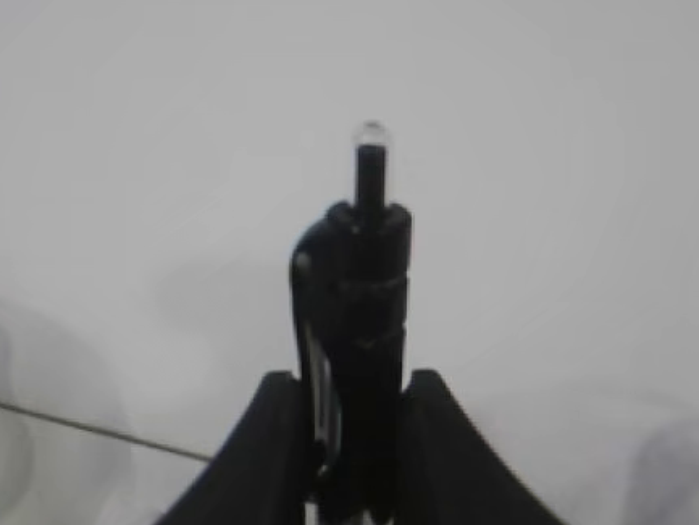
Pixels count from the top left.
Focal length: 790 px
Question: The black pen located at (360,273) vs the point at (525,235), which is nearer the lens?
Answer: The black pen located at (360,273), by the look of it.

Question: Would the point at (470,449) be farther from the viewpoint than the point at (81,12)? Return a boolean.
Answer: False

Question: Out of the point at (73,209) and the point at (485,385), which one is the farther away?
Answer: The point at (73,209) is more distant.

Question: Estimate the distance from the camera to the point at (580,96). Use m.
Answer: It's 0.483 metres away.

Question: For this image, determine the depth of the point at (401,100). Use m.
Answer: Roughly 0.486 metres.

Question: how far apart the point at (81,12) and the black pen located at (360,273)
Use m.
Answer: Close to 0.518 metres.

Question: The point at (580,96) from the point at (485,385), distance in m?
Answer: Around 0.213 metres, point to point.

